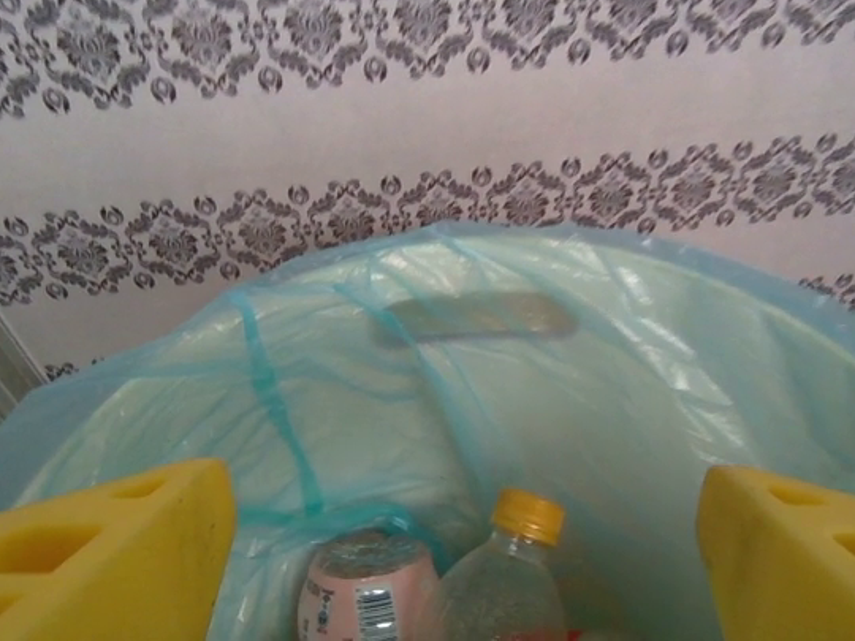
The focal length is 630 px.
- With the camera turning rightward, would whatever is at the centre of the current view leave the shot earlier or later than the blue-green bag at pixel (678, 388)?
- earlier
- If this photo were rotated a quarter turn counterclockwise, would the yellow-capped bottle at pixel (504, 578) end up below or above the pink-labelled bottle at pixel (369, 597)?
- above
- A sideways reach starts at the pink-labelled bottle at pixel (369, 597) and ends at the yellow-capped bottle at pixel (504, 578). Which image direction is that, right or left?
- right
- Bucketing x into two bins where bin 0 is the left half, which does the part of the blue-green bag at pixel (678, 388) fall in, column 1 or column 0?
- column 1
